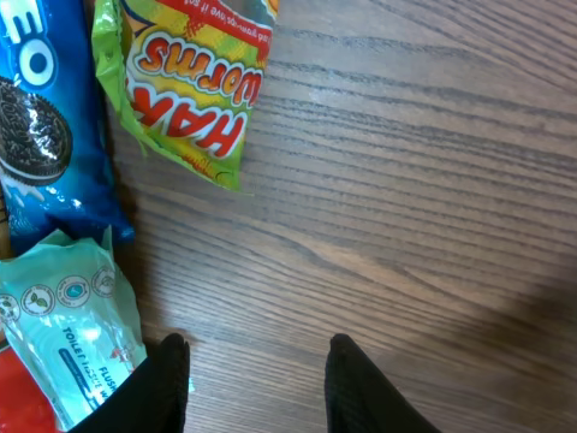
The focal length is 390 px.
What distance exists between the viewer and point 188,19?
0.416 ft

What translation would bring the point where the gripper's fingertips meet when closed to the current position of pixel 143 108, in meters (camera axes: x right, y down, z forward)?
(-0.046, -0.075, 0.051)

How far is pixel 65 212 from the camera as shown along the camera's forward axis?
6.63 inches

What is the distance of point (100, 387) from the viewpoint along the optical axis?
0.187 m

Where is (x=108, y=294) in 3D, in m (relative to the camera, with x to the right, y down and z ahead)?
(-0.083, 0.036, 0.174)

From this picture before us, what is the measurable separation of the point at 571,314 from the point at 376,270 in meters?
0.141

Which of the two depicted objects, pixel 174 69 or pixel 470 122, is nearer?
pixel 174 69

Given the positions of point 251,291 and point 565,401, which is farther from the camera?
point 565,401

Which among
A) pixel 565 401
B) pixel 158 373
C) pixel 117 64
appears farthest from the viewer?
pixel 565 401

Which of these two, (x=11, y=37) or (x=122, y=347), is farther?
(x=122, y=347)

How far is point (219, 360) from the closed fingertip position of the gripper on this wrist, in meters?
0.164

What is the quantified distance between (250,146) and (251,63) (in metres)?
0.052

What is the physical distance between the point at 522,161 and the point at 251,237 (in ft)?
0.520

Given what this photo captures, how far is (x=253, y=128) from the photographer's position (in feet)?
0.663

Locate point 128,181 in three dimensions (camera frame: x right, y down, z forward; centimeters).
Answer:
(-8.5, -1.9, 20.0)

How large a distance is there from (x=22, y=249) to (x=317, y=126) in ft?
0.526

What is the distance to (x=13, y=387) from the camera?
0.190 meters

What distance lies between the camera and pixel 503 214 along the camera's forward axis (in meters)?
0.241

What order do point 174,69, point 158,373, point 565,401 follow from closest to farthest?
point 158,373, point 174,69, point 565,401

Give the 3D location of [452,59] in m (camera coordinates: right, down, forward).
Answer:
(0.083, -0.080, 0.207)

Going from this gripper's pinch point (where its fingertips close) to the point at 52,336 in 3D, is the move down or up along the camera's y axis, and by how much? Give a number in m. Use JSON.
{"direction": "down", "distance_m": 0.021}

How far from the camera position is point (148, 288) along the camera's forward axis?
0.222 meters

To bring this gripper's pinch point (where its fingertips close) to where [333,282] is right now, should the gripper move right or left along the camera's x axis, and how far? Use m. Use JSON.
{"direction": "right", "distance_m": 0.036}

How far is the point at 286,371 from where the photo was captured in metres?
0.255

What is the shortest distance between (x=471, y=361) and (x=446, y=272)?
7.4 centimetres

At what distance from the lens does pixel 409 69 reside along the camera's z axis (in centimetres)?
20.5

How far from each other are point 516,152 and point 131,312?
8.85 inches
